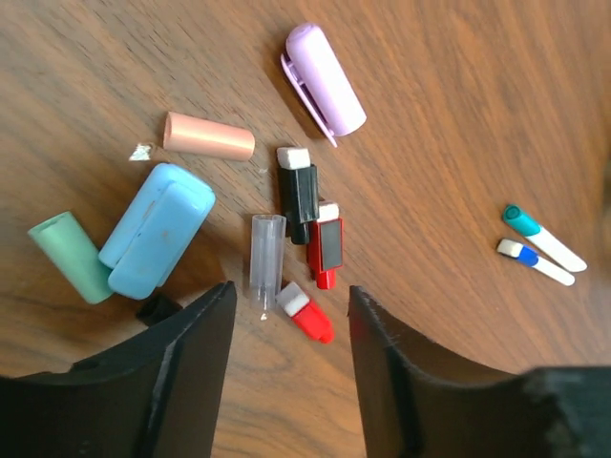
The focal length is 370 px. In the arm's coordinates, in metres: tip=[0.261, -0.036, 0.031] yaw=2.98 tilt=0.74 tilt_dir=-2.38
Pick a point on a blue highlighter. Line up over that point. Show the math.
Blue highlighter: at (143, 250)
Where the gripper would land: (272, 278)
Offset right in the picture ≈ -0.051 m
Offset up in the picture ≈ 0.024 m
Picture right, in the arm's axes = (cos(yaw), sin(yaw)) = (cos(2.98), sin(2.98)) = (-0.987, 0.161)
Picture up, in the arm's axes = (-sin(yaw), cos(yaw)) = (-0.161, -0.987)
Move = offset right · picture right + offset up · picture up = -0.051 · (-0.987, 0.161) + 0.024 · (-0.161, -0.987) = (0.046, -0.032) m
New position = tip + move = (0.261, -0.036) + (0.046, -0.032) = (0.307, -0.068) m
Distance to move = √(0.046² + (-0.032)²) = 0.056 m
Lined up before moving (within 0.02 m)? 0.056 ≥ 0.02, so no
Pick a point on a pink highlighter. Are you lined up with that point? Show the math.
Pink highlighter: at (310, 66)
Where the gripper would land: (272, 278)
Offset right in the picture ≈ 0.009 m
Offset up in the picture ≈ 0.084 m
Picture right, in the arm's axes = (cos(yaw), sin(yaw)) = (cos(2.98), sin(2.98)) = (-0.987, 0.161)
Picture up, in the arm's axes = (-sin(yaw), cos(yaw)) = (-0.161, -0.987)
Move = offset right · picture right + offset up · picture up = 0.009 · (-0.987, 0.161) + 0.084 · (-0.161, -0.987) = (-0.022, -0.081) m
New position = tip + move = (0.261, -0.036) + (-0.022, -0.081) = (0.239, -0.117) m
Distance to move = √((-0.022)² + (-0.081)²) = 0.084 m
Lined up (within 0.02 m)? 0.084 ≥ 0.02, so no
